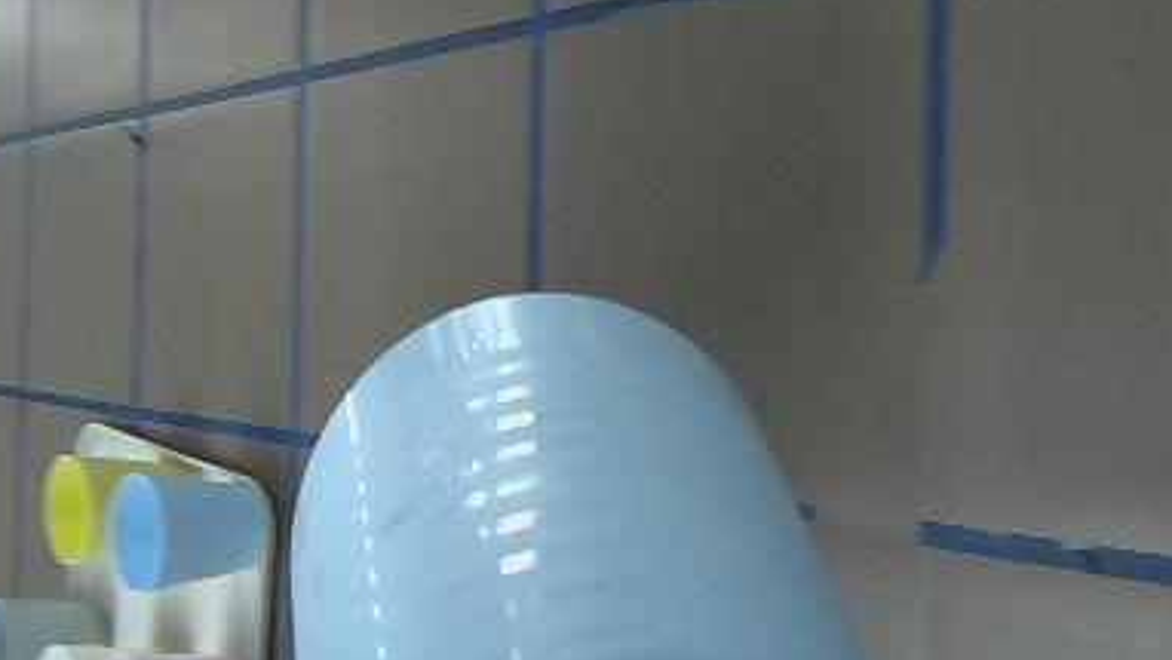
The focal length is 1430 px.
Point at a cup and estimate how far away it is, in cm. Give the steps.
Pixel: (179, 526)
Edges: (115, 534), (268, 534)
Size in pixels = 268 − 115 = 153 px
True size ≈ 10.0 cm
Distance = focal length × true size / size in pixels = 1430 × 10.0 / 153 = 93.5 cm
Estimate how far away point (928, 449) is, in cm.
56.5
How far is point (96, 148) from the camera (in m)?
1.19
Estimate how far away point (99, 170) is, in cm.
118.7
